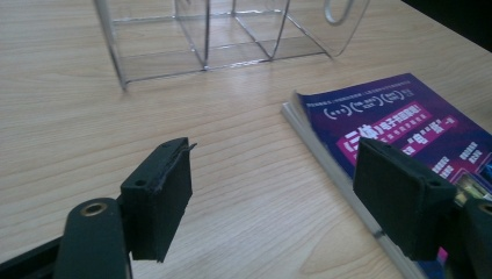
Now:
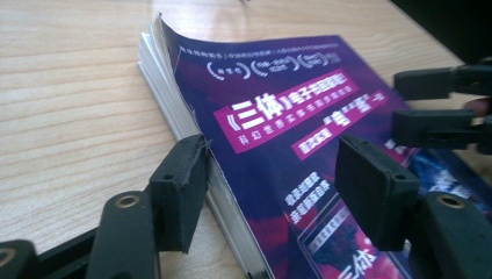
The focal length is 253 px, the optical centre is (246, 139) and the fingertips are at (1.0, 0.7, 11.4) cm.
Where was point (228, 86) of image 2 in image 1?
[339, 123]
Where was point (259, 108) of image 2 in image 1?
[362, 135]
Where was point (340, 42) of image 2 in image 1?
[411, 79]
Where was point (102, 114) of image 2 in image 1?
[277, 148]
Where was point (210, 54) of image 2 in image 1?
[323, 102]
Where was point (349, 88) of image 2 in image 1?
[424, 116]
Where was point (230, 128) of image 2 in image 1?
[347, 151]
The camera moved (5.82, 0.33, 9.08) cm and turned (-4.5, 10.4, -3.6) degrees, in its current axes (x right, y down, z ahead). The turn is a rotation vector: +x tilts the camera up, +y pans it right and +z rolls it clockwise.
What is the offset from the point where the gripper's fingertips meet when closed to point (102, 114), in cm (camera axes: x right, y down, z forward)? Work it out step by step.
Match in image 1: (277, 148)
Lens distortion: small
With the camera's turn undone = (277, 148) rotated by (4.5, -10.4, 3.6) degrees = (231, 129)
Disparity in x = 231 - 102 = 129 px
Pixels from centre = 231 - 246 = -15 px
Depth = (focal length * move right - pixels from centre * move ahead) / disparity = (253 * 5.82 - (-15) * 9.08) / 129 = (1472.46 - (-136.2)) / 129 = 1608.66 / 129 = 12.5 cm
Right of the camera = (x - centre x) * depth / focal length = (102 - 246) * 12.5 / 253 = -7.1 cm
Down from the camera = (y - centre y) * depth / focal length = (114 - 139) * 12.5 / 253 = -1.2 cm
From the fingertips = (right, down, depth) - fingertips = (-7.1, -1.2, 12.5) - (1.0, 0.7, 11.4) = (-8.1, -1.9, 1.1) cm
Between the fingers? no
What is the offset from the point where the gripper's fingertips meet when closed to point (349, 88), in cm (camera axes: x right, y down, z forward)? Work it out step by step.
Match in image 1: (424, 116)
Lens distortion: small
With the camera's turn undone = (424, 116) rotated by (4.5, -10.4, 3.6) degrees = (365, 108)
Disparity in y = 108 - 88 = 20 px
Pixels from centre = 108 - 139 = -31 px
Depth = (focal length * move down - pixels from centre * move ahead) / disparity = (253 * 0.33 - (-31) * 9.08) / 20 = (83.49 - (-281.48)) / 20 = 364.97 / 20 = 18.2 cm
Right of the camera = (x - centre x) * depth / focal length = (349 - 246) * 18.2 / 253 = 7.4 cm
Down from the camera = (y - centre y) * depth / focal length = (88 - 139) * 18.2 / 253 = -3.7 cm
From the fingertips = (right, down, depth) - fingertips = (7.4, -3.7, 18.2) - (1.0, 0.7, 11.4) = (6.4, -4.4, 6.8) cm
Between the fingers? no
